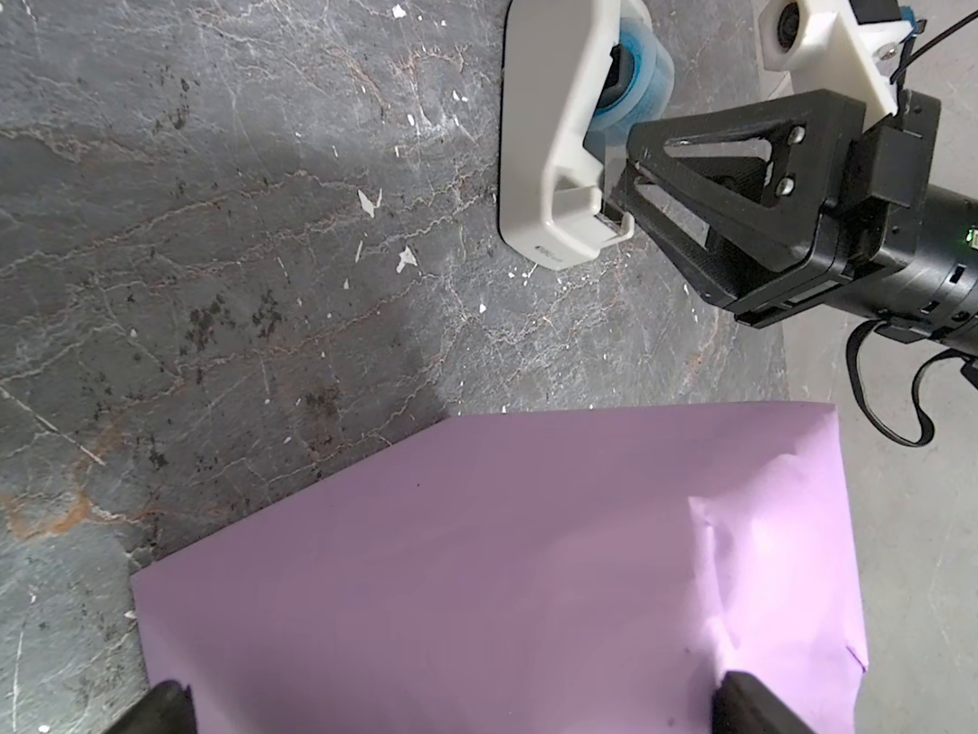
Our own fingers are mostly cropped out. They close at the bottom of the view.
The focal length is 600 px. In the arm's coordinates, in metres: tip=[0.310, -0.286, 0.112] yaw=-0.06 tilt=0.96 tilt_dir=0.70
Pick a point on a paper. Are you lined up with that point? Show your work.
Paper: pixel (457, 640)
Spot straight below the gripper: (447, 722)
Gap right in the image ≈ -0.003 m
Gap up in the image ≈ 0.013 m
Image right, in the arm's axes = (cos(yaw), sin(yaw)) = (cos(-0.06), sin(-0.06)) = (0.998, -0.060)
Image up, in the arm's axes = (-sin(yaw), cos(yaw)) = (0.060, 0.998)
Move = gap right × image right + gap up × image up = -0.003 × (0.998, -0.060) + 0.013 × (0.060, 0.998) = (-0.002, 0.013) m
New position = tip + move = (0.310, -0.286) + (-0.002, 0.013) = (0.308, -0.273) m
Distance to move = √((-0.002)² + 0.013²) = 0.013 m
Lined up (within 0.02 m)? 0.013 < 0.02, so yes
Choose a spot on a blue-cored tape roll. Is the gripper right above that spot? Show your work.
Blue-cored tape roll: pixel (648, 68)
Spot straight below the gripper: (447, 722)
Gap right in the image ≈ 0.156 m
Gap up in the image ≈ 0.192 m
Image right, in the arm's axes = (cos(yaw), sin(yaw)) = (cos(-0.06), sin(-0.06)) = (0.998, -0.060)
Image up, in the arm's axes = (-sin(yaw), cos(yaw)) = (0.060, 0.998)
Move = gap right × image right + gap up × image up = 0.156 × (0.998, -0.060) + 0.192 × (0.060, 0.998) = (0.167, 0.182) m
New position = tip + move = (0.310, -0.286) + (0.167, 0.182) = (0.477, -0.104) m
Distance to move = √(0.167² + 0.182²) = 0.247 m
Lined up (within 0.02 m)? 0.247 ≥ 0.02, so no
